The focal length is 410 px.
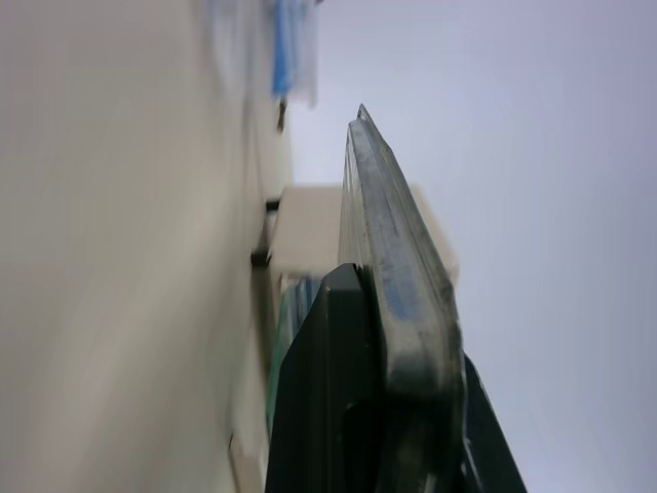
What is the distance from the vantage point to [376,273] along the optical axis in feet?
0.224

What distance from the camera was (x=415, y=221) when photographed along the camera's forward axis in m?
0.079

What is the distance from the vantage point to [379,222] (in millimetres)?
79

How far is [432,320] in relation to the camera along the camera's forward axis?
61mm
